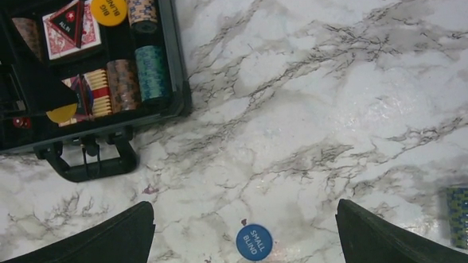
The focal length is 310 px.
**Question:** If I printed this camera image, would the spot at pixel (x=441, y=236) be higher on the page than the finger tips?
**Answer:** Nope

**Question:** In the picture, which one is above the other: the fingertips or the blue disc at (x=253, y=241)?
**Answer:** The fingertips

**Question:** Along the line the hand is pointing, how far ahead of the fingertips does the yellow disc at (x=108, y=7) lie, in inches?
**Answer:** 14.6 in

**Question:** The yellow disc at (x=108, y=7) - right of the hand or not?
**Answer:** Nope

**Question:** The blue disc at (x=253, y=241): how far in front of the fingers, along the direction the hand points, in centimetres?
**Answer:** 11.1 cm

